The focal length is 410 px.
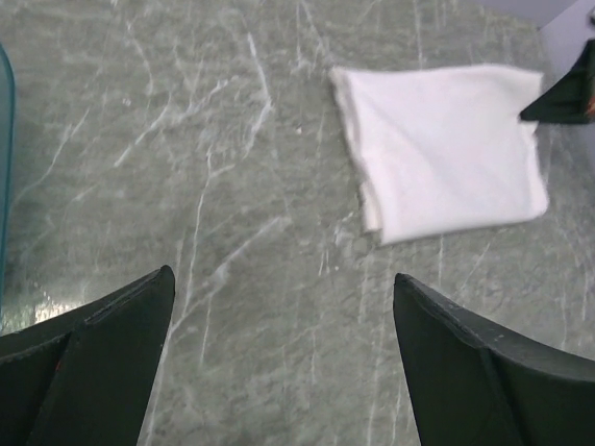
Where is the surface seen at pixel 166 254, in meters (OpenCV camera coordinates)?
(-0.112, 0.027, 0.348)

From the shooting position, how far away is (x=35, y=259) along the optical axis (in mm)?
303

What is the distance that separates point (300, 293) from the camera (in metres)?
0.39

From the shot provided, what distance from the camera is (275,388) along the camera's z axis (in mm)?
352

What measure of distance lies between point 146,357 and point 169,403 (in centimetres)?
22.0

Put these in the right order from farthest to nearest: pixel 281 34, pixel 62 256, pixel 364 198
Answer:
pixel 281 34
pixel 364 198
pixel 62 256

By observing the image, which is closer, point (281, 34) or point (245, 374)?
point (245, 374)

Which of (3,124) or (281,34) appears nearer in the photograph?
(3,124)

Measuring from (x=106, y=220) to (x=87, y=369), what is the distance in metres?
0.27

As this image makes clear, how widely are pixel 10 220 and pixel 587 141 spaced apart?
35.30 inches

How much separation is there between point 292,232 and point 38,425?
34.1 cm

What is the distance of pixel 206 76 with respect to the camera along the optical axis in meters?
0.42

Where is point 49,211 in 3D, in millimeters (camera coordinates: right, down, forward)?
(-195, -9, 319)

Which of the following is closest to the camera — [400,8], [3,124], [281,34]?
[3,124]

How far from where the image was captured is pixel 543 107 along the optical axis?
0.55 m

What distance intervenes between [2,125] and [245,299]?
22.0 cm

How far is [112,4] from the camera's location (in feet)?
1.32

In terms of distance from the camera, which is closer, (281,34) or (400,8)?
(281,34)

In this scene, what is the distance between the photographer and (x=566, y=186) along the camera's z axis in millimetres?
674

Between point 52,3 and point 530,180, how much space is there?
0.62 m

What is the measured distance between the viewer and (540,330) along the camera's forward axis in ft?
1.73

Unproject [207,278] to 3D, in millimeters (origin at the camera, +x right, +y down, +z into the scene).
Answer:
(-78, 49, 357)

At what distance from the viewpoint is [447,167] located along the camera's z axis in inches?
20.46
